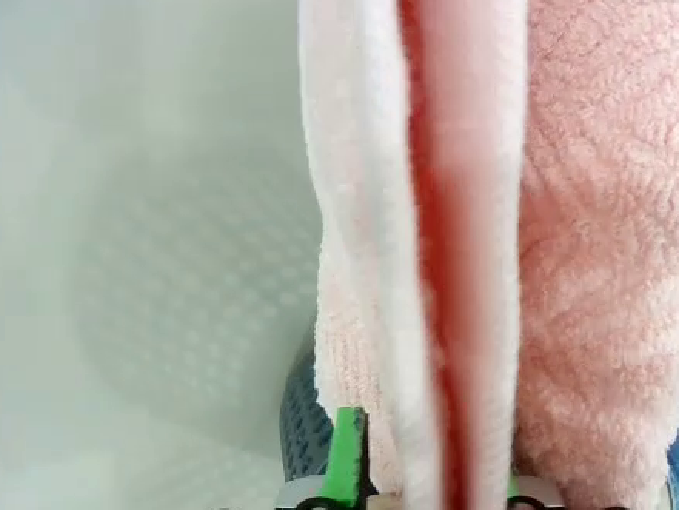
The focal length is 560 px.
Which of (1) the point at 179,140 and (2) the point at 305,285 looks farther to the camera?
(2) the point at 305,285

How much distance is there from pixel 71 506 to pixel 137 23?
1.542ft

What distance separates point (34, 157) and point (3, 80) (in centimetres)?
7.5

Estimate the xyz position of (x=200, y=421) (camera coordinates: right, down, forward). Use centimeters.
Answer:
(-13.7, 15.9, 51.7)

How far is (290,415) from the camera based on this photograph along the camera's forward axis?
1.606ft

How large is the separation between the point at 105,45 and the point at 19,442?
38.0 centimetres

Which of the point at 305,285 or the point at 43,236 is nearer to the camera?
the point at 43,236

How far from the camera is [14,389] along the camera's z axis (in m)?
0.46

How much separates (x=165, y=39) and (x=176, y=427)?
14.00 inches

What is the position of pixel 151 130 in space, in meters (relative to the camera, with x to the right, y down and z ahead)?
(-0.160, -0.106, 0.449)

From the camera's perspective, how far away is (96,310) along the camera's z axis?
0.47 metres

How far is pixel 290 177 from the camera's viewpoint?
19.23 inches

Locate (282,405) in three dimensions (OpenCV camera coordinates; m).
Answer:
(-0.057, 0.146, 0.529)

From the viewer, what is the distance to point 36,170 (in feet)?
1.41

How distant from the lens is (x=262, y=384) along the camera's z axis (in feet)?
1.73

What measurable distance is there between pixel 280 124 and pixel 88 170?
0.17 meters

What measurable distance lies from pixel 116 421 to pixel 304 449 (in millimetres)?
201

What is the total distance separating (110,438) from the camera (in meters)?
0.50

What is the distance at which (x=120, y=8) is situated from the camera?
41.8cm

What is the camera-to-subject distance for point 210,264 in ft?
1.60

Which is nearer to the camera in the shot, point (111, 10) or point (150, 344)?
point (111, 10)
